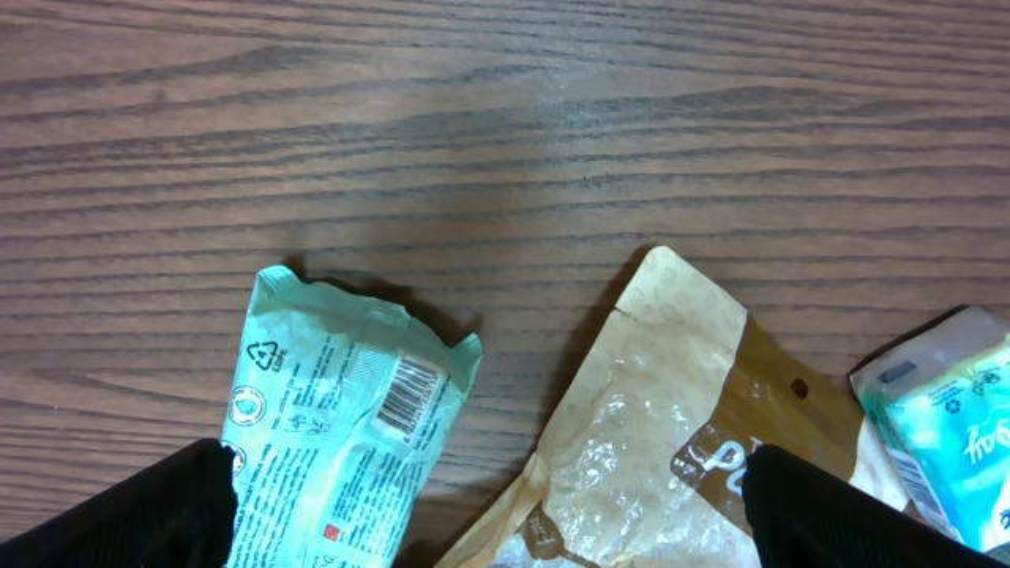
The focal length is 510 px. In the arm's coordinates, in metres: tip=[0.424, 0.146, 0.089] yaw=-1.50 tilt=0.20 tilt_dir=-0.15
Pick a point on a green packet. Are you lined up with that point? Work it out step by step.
Green packet: pixel (352, 381)
Spot straight below the gripper: (489, 319)
Gap right in the picture ~ -0.044 m
Gap up in the picture ~ -0.014 m
Picture right, in the arm's axes = (cos(yaw), sin(yaw)) = (cos(-1.50), sin(-1.50)) = (0.071, -0.997)
Picture up, in the arm's axes = (-sin(yaw), cos(yaw)) = (0.997, 0.071)
Move = gap right * picture right + gap up * picture up = -0.044 * (0.071, -0.997) + (-0.014) * (0.997, 0.071) = (-0.017, 0.043) m
Goal = tip + move = (0.424, 0.146) + (-0.017, 0.043) = (0.407, 0.189) m
Length of the move = sqrt((-0.017)**2 + 0.043**2) = 0.046 m
Lined up (within 0.02 m)? 0.046 >= 0.02, so no
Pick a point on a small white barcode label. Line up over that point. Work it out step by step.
Small white barcode label: pixel (418, 376)
Spot straight below the gripper: (489, 319)
Gap right in the picture ~ -0.023 m
Gap up in the picture ~ -0.012 m
Picture right, in the arm's axes = (cos(yaw), sin(yaw)) = (cos(-1.50), sin(-1.50)) = (0.071, -0.997)
Picture up, in the arm's axes = (-sin(yaw), cos(yaw)) = (0.997, 0.071)
Move = gap right * picture right + gap up * picture up = -0.023 * (0.071, -0.997) + (-0.012) * (0.997, 0.071) = (-0.014, 0.022) m
Goal = tip + move = (0.424, 0.146) + (-0.014, 0.022) = (0.410, 0.168) m
Length of the move = sqrt((-0.014)**2 + 0.022**2) = 0.026 m
Lined up already (within 0.02 m)? 0.026 >= 0.02, so no
